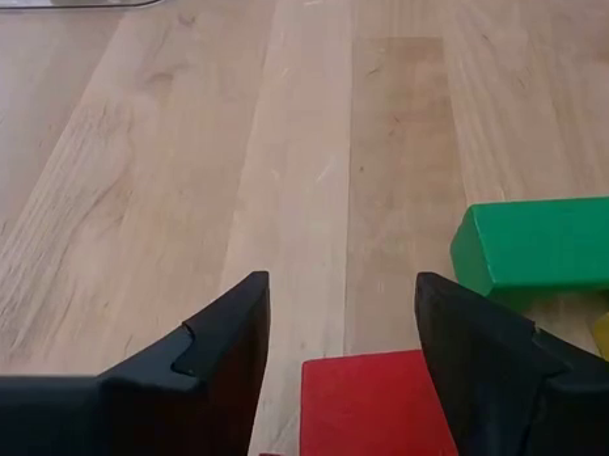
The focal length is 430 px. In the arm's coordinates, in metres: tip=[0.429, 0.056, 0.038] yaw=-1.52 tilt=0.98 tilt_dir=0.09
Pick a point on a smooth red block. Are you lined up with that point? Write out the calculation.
Smooth red block: at (373, 402)
Going straight down, the gripper lands at: (342, 352)
Error right in the image ≈ 0.008 m
Error up in the image ≈ -0.018 m
Image right, in the arm's axes = (cos(yaw), sin(yaw)) = (cos(-1.52), sin(-1.52)) = (0.051, -0.999)
Image up, in the arm's axes = (-sin(yaw), cos(yaw)) = (0.999, 0.051)
Move = error right × image right + error up × image up = 0.008 × (0.051, -0.999) + (-0.018) × (0.999, 0.051) = (-0.018, -0.009) m
Goal = tip + move = (0.429, 0.056) + (-0.018, -0.009) = (0.411, 0.047) m
Length of the move = √((-0.018)² + (-0.009)²) = 0.02012 m
Lined up (within 0.02 m)? 0.02012 ≥ 0.02, so no
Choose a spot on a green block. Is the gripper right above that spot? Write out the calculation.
Green block: at (570, 247)
Going straight down, the gripper lands at: (342, 352)
Error right in the image ≈ 0.069 m
Error up in the image ≈ 0.021 m
Image right, in the arm's axes = (cos(yaw), sin(yaw)) = (cos(-1.52), sin(-1.52)) = (0.051, -0.999)
Image up, in the arm's axes = (-sin(yaw), cos(yaw)) = (0.999, 0.051)
Move = error right × image right + error up × image up = 0.069 × (0.051, -0.999) + 0.021 × (0.999, 0.051) = (0.024, -0.068) m
Goal = tip + move = (0.429, 0.056) + (0.024, -0.068) = (0.453, -0.012) m
Length of the move = √(0.024² + (-0.068)²) = 0.072 m
Lined up (within 0.02 m)? 0.072 ≥ 0.02, so no
